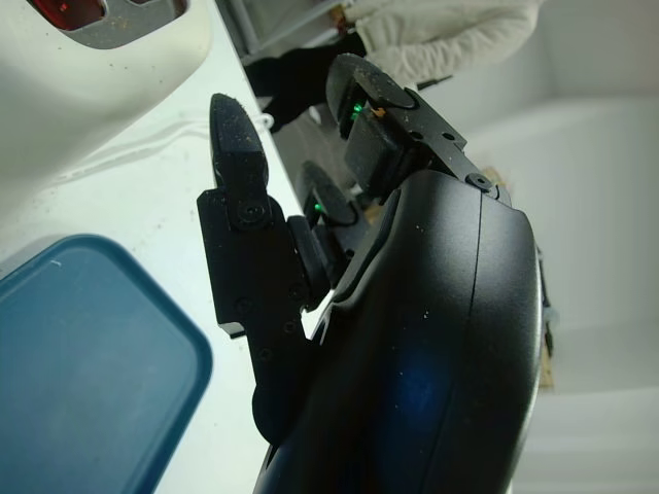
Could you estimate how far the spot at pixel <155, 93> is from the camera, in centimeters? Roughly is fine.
about 11 cm
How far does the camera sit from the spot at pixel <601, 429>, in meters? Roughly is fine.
about 3.12 m
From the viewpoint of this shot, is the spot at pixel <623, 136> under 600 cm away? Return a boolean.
true
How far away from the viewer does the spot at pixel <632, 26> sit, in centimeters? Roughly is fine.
about 262 cm
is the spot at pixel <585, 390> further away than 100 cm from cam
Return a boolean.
true
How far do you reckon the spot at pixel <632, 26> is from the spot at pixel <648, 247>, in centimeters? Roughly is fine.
about 205 cm
